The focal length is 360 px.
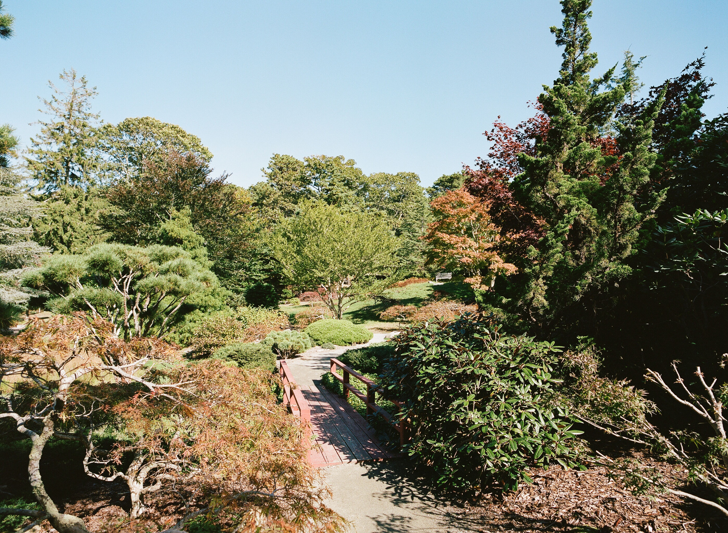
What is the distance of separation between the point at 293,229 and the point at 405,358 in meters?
17.4

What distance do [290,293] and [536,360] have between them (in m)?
24.2

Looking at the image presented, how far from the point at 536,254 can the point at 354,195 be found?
38.5 metres

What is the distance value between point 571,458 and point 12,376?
12.5m

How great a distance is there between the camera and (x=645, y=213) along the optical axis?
451cm

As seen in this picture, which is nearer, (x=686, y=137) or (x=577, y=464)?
(x=577, y=464)

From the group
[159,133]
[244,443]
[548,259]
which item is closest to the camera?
[244,443]

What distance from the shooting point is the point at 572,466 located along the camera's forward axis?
12.5ft

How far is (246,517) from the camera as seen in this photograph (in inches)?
90.4

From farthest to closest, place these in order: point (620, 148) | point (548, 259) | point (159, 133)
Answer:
point (159, 133)
point (620, 148)
point (548, 259)

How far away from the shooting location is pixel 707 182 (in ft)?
15.1

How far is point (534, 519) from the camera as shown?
3500mm

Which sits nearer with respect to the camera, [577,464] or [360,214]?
[577,464]

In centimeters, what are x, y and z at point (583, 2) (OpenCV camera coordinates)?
(405, -487, 665)

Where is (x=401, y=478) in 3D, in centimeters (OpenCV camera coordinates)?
(48, 277, 470)

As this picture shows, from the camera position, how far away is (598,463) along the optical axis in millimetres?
3383

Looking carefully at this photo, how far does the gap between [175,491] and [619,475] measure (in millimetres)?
3951

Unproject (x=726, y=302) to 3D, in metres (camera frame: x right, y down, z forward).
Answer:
(3.96, 0.39, 3.93)

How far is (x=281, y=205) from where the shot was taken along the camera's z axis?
38.6m

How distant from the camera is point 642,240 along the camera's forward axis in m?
4.60

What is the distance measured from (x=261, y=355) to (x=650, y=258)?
10.0 meters

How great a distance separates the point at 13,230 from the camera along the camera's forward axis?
16.5 meters
